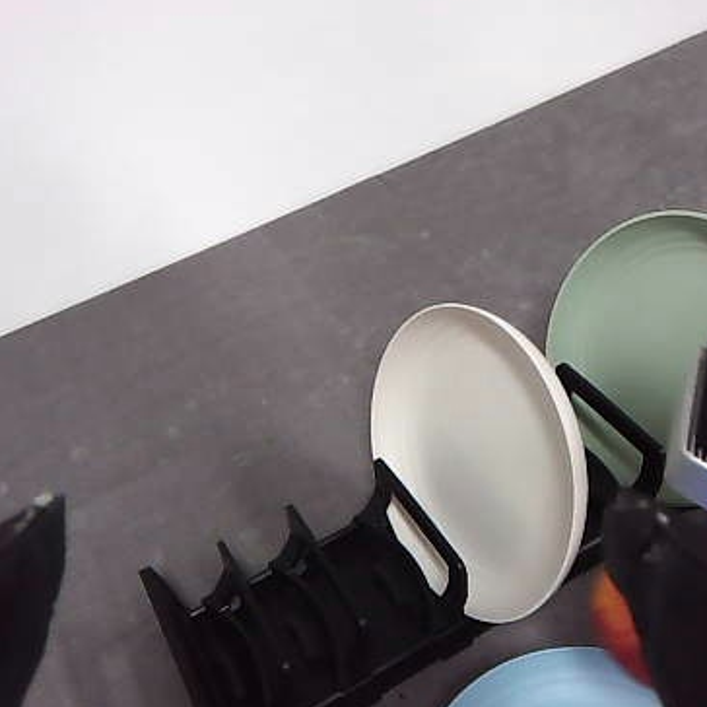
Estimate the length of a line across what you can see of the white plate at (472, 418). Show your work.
Actual size ≈ 19.3 cm
Edges: (409, 320), (561, 580)
Size in the image = √((561 - 409)² + (580 - 320)²) = 301 px
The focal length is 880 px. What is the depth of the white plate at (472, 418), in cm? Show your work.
Depth = focal length × actual size / size in the image = 880 × 19.3 / 301 = 56.4 cm
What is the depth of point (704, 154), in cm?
92.9
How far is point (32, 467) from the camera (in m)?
0.740
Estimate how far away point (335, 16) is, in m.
0.849
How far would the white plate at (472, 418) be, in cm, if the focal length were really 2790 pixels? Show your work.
Depth = focal length × actual size / size in the image = 2790 × 19.3 / 301 = 178.9 cm
